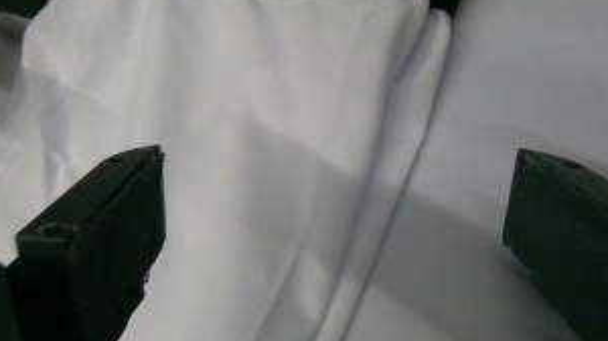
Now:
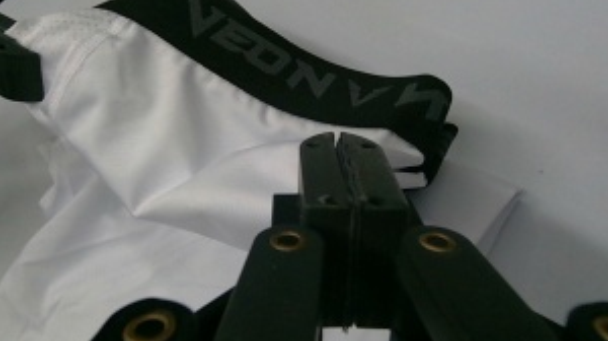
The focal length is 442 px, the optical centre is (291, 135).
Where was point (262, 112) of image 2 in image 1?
moved
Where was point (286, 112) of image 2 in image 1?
moved
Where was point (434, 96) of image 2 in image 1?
moved
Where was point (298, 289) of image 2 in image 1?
on the gripper
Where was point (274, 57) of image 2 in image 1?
moved
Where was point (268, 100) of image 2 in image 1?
moved
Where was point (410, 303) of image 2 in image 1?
on the gripper
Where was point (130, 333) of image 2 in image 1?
on the gripper
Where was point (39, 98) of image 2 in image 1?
moved
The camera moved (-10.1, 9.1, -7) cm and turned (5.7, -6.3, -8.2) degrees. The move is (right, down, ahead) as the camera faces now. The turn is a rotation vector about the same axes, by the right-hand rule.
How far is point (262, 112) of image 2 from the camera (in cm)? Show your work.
Match in image 1: it moved, so can't triangulate
Depth: about 14.5 cm
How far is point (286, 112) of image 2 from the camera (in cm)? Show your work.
Match in image 1: it moved, so can't triangulate
Depth: about 14.2 cm
